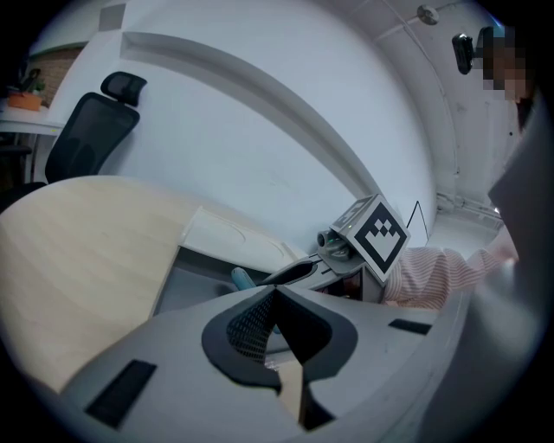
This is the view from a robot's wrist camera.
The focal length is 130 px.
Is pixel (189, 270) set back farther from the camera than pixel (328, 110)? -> No
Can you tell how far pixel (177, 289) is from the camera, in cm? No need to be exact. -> 14
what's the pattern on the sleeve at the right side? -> Thin stripes, reddish on pale pink
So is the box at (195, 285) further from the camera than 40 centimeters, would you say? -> No
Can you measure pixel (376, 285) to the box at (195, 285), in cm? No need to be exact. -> 23
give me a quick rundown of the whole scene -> Fisheye view over a pale wood round-edged table, with a gripper's dark jaws in the foreground and a grey open container behind them. Another gripper-like device carrying a cube with a black and white marker is on the right, next to someone's striped sleeve. Behind that there's a white wall, a black mesh office chair and part of a desk on the left.
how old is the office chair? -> Can't tell from the photo
